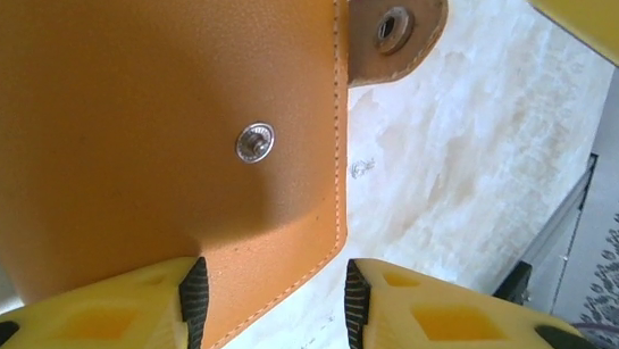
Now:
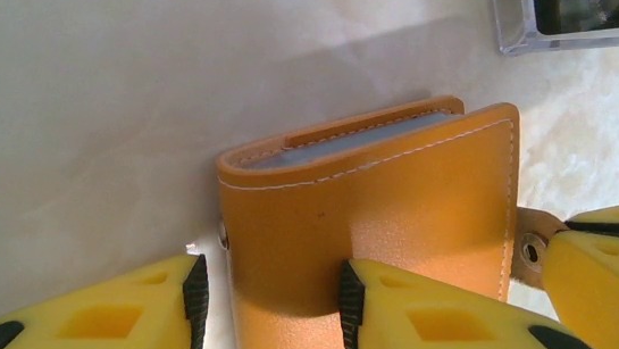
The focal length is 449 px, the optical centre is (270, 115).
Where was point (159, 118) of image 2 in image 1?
out of view
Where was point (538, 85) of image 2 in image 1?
out of view
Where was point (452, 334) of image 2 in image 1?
on the gripper
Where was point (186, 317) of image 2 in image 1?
on the gripper
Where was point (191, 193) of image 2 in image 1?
out of view
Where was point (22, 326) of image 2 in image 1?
on the gripper
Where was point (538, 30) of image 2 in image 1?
out of view
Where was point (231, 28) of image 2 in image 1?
out of view
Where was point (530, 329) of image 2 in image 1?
on the gripper
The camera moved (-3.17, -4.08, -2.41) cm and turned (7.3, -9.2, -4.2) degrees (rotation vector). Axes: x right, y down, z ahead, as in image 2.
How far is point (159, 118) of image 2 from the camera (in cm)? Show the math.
Match in image 1: out of view, so can't triangulate
Depth by eye: about 8.6 cm
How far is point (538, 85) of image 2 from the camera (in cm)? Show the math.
Match in image 1: out of view, so can't triangulate
Depth by eye: about 16.0 cm
